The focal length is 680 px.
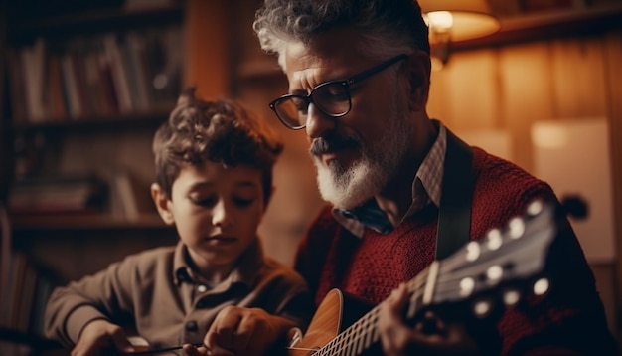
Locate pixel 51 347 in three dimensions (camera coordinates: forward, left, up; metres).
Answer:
(1.16, 0.44, -0.29)

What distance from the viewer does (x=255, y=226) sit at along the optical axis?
1.06m

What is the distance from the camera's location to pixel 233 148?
103 centimetres

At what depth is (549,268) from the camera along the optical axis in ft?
2.30

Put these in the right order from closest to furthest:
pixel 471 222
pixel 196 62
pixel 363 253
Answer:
pixel 471 222
pixel 363 253
pixel 196 62

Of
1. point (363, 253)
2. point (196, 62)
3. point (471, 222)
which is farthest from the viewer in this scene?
point (196, 62)

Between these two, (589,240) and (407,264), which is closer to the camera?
(407,264)

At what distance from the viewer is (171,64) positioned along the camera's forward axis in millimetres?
2268

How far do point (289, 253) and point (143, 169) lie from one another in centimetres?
64

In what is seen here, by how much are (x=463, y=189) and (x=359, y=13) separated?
0.26 metres

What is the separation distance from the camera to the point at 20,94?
2.34 metres

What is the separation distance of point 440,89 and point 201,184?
3.52 ft

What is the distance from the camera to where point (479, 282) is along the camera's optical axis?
0.59 m

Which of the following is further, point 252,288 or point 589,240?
point 589,240

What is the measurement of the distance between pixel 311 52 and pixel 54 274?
5.93 ft

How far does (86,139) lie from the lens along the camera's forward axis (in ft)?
7.96

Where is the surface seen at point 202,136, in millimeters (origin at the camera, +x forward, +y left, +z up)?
(1030, 165, 63)

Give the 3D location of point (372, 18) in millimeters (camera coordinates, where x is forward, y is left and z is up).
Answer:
(854, -77, 201)

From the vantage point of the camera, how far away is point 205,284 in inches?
41.2

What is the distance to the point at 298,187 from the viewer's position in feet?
6.91

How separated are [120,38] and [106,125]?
0.31 m

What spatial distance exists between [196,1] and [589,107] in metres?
1.23

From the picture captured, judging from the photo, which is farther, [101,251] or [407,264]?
[101,251]
